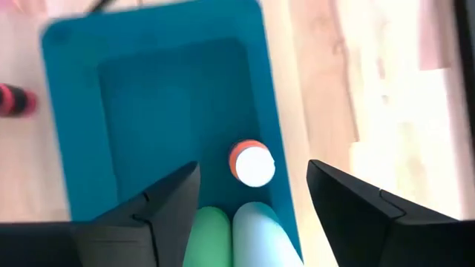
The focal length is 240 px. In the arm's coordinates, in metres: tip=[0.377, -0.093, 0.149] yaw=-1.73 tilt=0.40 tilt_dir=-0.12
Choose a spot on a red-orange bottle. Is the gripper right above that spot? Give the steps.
Red-orange bottle: at (252, 165)
Spot straight below the gripper: (253, 162)
Error right in the picture ~ -0.001 m
Error up in the picture ~ -0.002 m
Picture right, in the arm's axes = (cos(yaw), sin(yaw)) = (cos(-1.73), sin(-1.73)) = (-0.159, -0.987)
Picture up, in the arm's axes = (-sin(yaw), cos(yaw)) = (0.987, -0.159)
Move = error right * picture right + error up * picture up = -0.001 * (-0.159, -0.987) + (-0.002) * (0.987, -0.159) = (-0.002, 0.001) m
Goal = tip + move = (0.377, -0.093) + (-0.002, 0.001) = (0.375, -0.092) m
Length of the move = sqrt((-0.002)**2 + 0.001**2) = 0.002 m
Lined up (within 0.02 m)? 0.002 < 0.02, so yes
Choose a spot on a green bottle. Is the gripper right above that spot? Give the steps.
Green bottle: at (211, 236)
Spot straight below the gripper: (253, 162)
Error right in the picture ~ -0.030 m
Error up in the picture ~ -0.060 m
Picture right, in the arm's axes = (cos(yaw), sin(yaw)) = (cos(-1.73), sin(-1.73)) = (-0.159, -0.987)
Picture up, in the arm's axes = (-sin(yaw), cos(yaw)) = (0.987, -0.159)
Move = error right * picture right + error up * picture up = -0.030 * (-0.159, -0.987) + (-0.060) * (0.987, -0.159) = (-0.054, 0.039) m
Goal = tip + move = (0.377, -0.093) + (-0.054, 0.039) = (0.323, -0.054) m
Length of the move = sqrt((-0.054)**2 + 0.039**2) = 0.067 m
Lined up (within 0.02 m)? 0.067 >= 0.02, so no
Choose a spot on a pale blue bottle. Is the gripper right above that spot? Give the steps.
Pale blue bottle: at (259, 236)
Spot straight below the gripper: (253, 162)
Error right in the picture ~ 0.006 m
Error up in the picture ~ -0.055 m
Picture right, in the arm's axes = (cos(yaw), sin(yaw)) = (cos(-1.73), sin(-1.73)) = (-0.159, -0.987)
Picture up, in the arm's axes = (-sin(yaw), cos(yaw)) = (0.987, -0.159)
Move = error right * picture right + error up * picture up = 0.006 * (-0.159, -0.987) + (-0.055) * (0.987, -0.159) = (-0.055, 0.003) m
Goal = tip + move = (0.377, -0.093) + (-0.055, 0.003) = (0.322, -0.090) m
Length of the move = sqrt((-0.055)**2 + 0.003**2) = 0.055 m
Lined up (within 0.02 m)? 0.055 >= 0.02, so no
